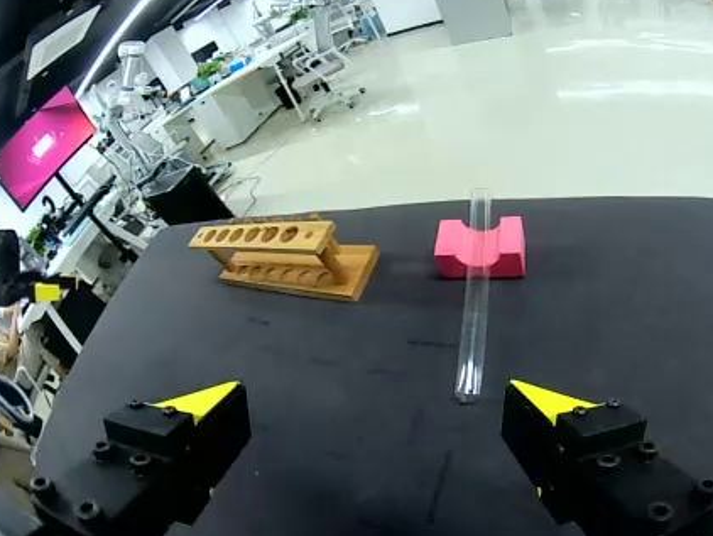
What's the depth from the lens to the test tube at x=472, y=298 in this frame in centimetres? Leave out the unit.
31
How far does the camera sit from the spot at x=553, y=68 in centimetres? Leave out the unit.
214
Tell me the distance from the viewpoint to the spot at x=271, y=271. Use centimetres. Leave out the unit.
45
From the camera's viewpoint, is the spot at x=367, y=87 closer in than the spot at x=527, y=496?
no
